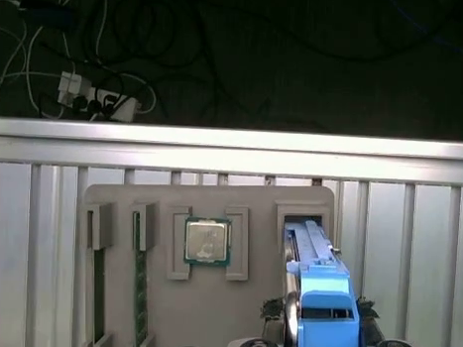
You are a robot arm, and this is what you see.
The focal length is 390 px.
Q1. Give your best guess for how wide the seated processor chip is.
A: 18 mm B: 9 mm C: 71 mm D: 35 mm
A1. D

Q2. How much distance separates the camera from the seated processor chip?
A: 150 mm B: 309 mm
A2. B

